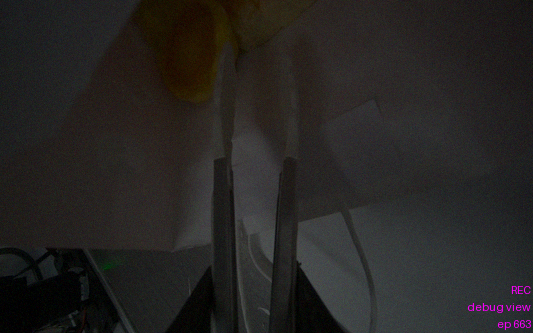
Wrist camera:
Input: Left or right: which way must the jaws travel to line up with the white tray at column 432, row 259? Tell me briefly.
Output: Right.
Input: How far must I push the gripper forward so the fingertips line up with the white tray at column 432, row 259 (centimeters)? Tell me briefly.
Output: It's 3.9 cm.
